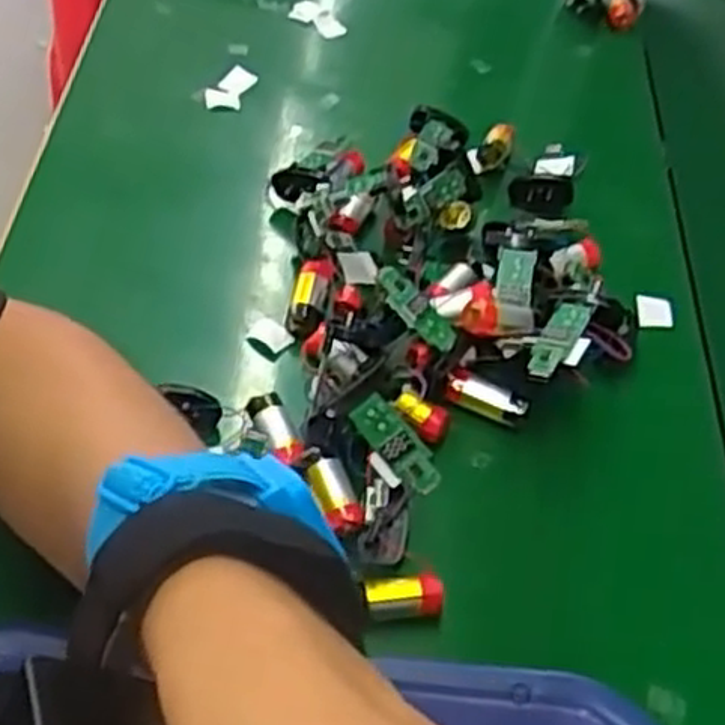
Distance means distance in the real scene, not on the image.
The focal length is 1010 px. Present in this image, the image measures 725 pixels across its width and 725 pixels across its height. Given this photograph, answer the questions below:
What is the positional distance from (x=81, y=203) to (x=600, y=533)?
0.298 meters

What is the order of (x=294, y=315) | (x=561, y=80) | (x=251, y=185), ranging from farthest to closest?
(x=561, y=80)
(x=251, y=185)
(x=294, y=315)

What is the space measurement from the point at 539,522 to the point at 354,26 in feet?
1.144

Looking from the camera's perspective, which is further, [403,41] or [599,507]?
[403,41]

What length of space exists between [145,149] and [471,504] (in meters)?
0.268

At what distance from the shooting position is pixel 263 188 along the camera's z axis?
0.519 metres

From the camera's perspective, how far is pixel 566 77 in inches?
24.88

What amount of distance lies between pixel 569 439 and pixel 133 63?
33.7cm

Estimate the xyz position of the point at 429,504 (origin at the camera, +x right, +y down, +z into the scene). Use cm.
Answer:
(2.7, 5.7, 41.0)

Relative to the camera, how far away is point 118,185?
51.7 centimetres

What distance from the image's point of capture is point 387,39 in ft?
2.086

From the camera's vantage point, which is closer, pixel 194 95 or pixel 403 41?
pixel 194 95

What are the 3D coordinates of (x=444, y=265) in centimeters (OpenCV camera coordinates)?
(3.9, -4.7, 48.7)

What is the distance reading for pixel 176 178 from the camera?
1.729ft

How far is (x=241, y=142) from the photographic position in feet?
1.800

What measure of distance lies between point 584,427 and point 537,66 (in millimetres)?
281

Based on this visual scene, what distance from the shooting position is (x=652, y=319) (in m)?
0.503

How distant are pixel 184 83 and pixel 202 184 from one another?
8.4cm

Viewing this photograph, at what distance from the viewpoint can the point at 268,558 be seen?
209 millimetres

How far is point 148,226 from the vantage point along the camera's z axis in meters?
0.498

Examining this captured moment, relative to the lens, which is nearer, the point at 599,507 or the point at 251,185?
the point at 599,507

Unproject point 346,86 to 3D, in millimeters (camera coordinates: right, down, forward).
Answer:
(-10, -165, 595)

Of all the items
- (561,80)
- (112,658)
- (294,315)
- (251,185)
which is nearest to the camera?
(112,658)
